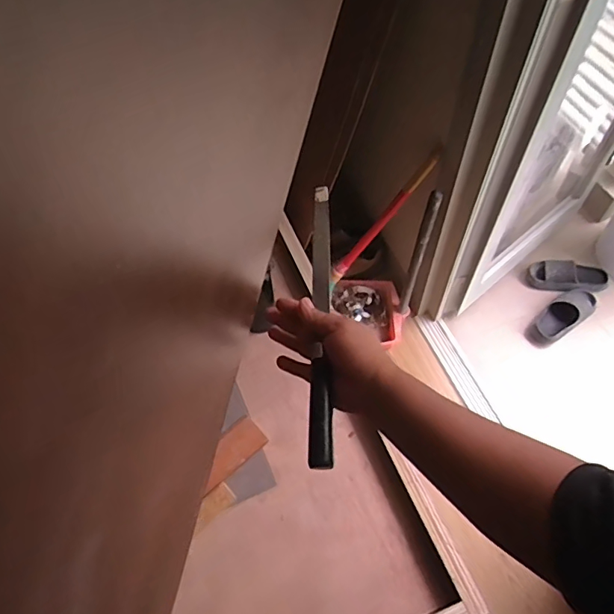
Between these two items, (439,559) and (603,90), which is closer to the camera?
(439,559)

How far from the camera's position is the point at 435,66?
1004mm

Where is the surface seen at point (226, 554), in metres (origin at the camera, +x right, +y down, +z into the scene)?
(-0.155, 0.478, 0.934)

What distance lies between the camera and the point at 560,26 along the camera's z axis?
856 mm

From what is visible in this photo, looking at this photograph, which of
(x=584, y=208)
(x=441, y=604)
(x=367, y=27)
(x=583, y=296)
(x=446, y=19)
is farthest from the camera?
(x=584, y=208)

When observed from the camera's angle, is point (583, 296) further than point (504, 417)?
No

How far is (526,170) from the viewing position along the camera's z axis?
3.722ft

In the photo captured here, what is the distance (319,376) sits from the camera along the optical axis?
1.593 ft

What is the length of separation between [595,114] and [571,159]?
183mm

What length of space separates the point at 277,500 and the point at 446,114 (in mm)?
871

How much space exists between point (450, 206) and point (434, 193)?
90mm

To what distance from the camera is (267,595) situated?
2.951 feet

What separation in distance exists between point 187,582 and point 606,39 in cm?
211.8

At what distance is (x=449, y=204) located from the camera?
3.905ft

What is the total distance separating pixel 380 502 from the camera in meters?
0.970

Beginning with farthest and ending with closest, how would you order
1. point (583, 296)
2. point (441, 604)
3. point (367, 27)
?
1. point (583, 296)
2. point (367, 27)
3. point (441, 604)

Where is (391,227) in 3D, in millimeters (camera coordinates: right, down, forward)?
(266, -247, 1536)

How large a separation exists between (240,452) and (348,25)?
3.084 feet

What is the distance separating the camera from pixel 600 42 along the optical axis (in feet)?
5.773

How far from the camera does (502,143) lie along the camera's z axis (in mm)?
1042

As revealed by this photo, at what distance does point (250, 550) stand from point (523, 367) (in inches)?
44.03

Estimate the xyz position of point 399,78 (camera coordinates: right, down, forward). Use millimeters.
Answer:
(201, -496, 1082)

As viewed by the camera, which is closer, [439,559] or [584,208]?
[439,559]
